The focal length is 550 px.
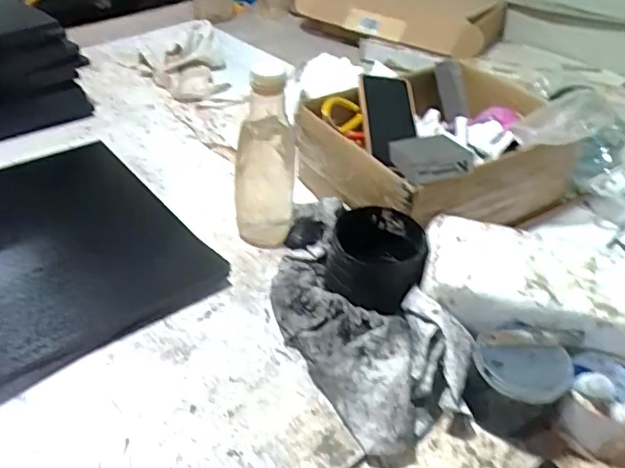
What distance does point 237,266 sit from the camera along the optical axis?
696 mm

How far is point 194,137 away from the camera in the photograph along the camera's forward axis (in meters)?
1.000

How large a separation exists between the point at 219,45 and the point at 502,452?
4.081ft

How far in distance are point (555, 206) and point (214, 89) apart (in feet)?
2.338

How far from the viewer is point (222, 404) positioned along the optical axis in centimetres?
53.2

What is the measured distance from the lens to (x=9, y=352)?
53.2 centimetres

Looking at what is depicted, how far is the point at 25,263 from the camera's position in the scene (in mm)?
655

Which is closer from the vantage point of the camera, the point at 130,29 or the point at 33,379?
the point at 33,379

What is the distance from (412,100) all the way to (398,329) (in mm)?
432

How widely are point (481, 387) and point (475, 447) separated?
57 millimetres

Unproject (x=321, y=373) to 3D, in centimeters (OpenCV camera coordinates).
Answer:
(0.9, 13.8, 54.1)

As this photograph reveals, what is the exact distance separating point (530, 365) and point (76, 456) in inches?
16.37

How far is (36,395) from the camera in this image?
519mm

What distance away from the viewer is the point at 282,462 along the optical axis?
1.612 feet

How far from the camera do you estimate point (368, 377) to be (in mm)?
521

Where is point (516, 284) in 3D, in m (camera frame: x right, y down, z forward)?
(0.199, 0.050, 0.548)

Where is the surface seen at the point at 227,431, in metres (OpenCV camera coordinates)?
(-0.080, 0.186, 0.509)

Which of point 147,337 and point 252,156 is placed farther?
point 252,156

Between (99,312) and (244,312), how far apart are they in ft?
0.539

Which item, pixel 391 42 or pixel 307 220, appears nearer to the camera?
pixel 307 220

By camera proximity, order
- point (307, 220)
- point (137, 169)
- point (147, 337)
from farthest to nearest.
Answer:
point (137, 169) → point (307, 220) → point (147, 337)

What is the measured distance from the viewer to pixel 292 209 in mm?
775

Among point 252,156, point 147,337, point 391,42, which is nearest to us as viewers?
point 147,337
